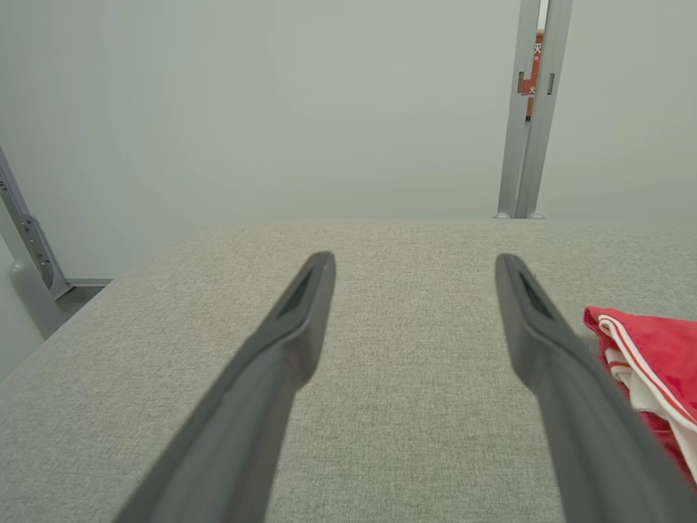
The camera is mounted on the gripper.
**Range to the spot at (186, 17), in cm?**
67.0

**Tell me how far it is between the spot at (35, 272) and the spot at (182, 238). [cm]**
41.2

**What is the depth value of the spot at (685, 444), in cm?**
17.0

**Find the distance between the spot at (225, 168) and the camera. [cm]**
80.2

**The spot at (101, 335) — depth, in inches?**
13.8

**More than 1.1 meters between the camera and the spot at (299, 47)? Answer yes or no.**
No

